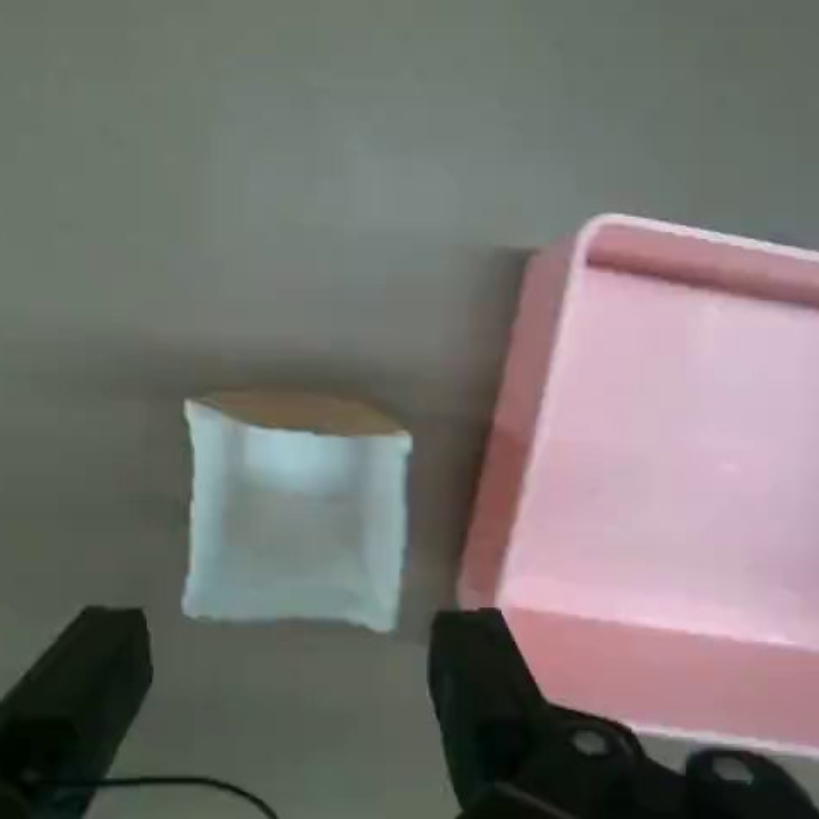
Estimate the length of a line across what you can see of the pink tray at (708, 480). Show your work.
True size: about 24.0 cm
Edge pixels: (658, 733), (728, 235)
Size in pixels = sqrt((728 - 658)^2 + (733 - 235)^2) = 503 px
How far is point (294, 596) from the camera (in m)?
0.272
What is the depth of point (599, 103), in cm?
36.2
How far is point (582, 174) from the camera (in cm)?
37.0
